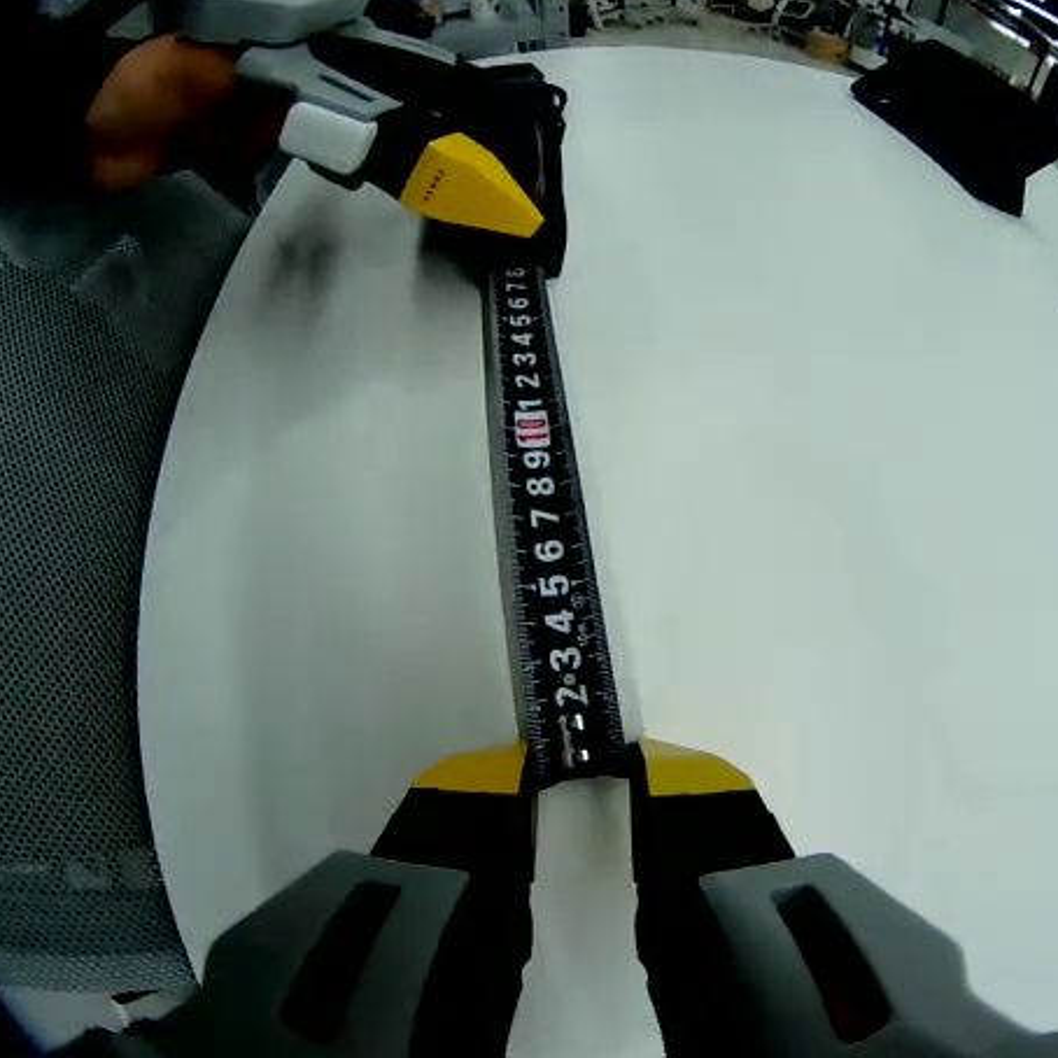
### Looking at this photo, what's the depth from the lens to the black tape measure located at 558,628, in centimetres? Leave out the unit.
12.4

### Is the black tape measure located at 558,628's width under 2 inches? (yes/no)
Yes.

